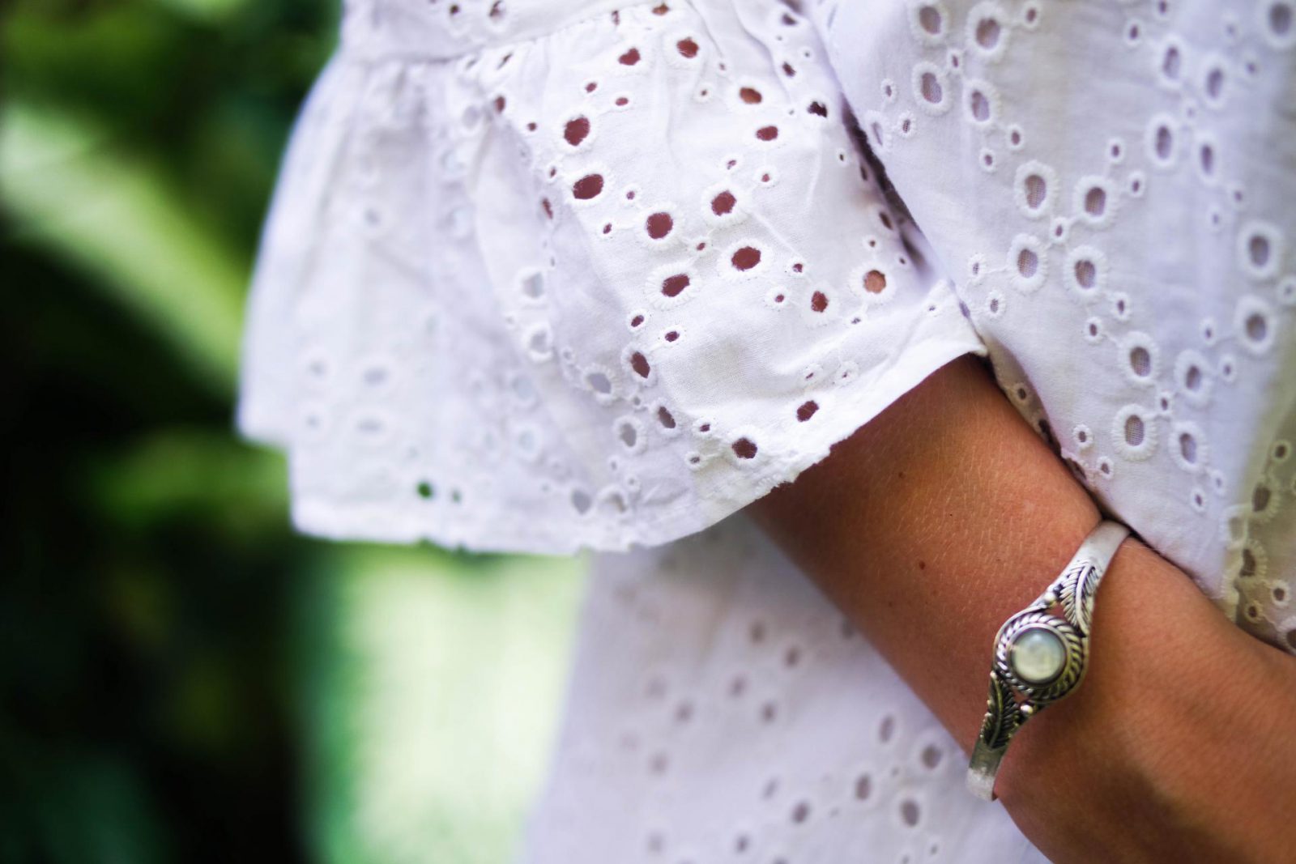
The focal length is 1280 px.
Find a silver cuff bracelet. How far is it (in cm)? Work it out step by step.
Position in the image: (1041, 653)
Edge pixels: (969, 788), (1111, 524)
Apparent size = sqrt((1111 - 969)^2 + (788 - 524)^2) = 300 px
True size: about 5.8 cm
Distance from the camera = focal length * true size / apparent size = 1280 * 5.8 / 300 = 24.7 cm
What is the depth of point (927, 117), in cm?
26.7
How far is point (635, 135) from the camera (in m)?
0.276
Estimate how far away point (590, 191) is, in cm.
27.8
